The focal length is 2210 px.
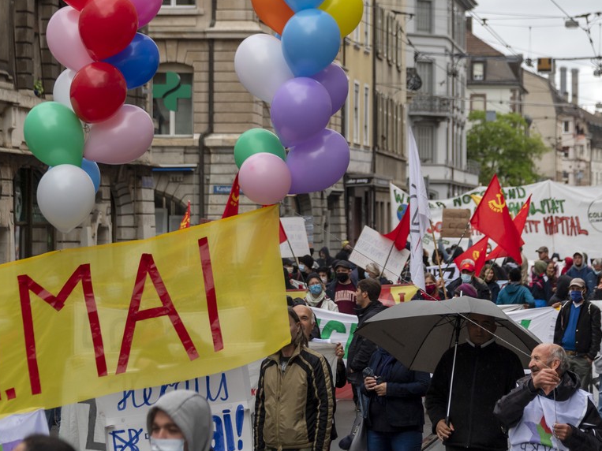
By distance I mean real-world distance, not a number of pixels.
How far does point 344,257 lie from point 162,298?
31303 millimetres

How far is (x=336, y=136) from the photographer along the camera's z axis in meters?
15.4

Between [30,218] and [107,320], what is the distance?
25714 mm

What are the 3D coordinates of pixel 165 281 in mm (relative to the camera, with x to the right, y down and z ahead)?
(-848, 347, 13819)

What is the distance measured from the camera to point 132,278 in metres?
13.8

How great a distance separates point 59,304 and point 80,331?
23 cm

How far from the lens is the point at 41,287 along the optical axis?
535 inches

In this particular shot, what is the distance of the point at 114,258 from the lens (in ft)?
45.2

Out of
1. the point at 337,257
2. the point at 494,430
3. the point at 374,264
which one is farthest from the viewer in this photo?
the point at 337,257

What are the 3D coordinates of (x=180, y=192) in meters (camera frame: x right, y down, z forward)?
(-3.13, -0.85, 57.45)

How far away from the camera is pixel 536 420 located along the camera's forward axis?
11.6 metres

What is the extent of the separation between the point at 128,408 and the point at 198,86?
43.3 metres

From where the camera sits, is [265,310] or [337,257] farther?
[337,257]

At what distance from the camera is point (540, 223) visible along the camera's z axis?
50771mm

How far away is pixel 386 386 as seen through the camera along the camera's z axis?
1493 centimetres

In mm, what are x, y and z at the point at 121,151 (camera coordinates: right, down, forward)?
(-1227, -505, 15156)

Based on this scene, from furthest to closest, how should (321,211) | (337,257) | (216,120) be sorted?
1. (321,211)
2. (216,120)
3. (337,257)

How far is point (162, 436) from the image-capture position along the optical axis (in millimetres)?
7806

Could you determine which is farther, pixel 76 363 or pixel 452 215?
pixel 452 215

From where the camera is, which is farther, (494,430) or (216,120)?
(216,120)

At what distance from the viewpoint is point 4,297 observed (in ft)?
44.5

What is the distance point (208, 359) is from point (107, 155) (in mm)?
2067

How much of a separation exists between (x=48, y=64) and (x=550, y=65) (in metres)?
42.2
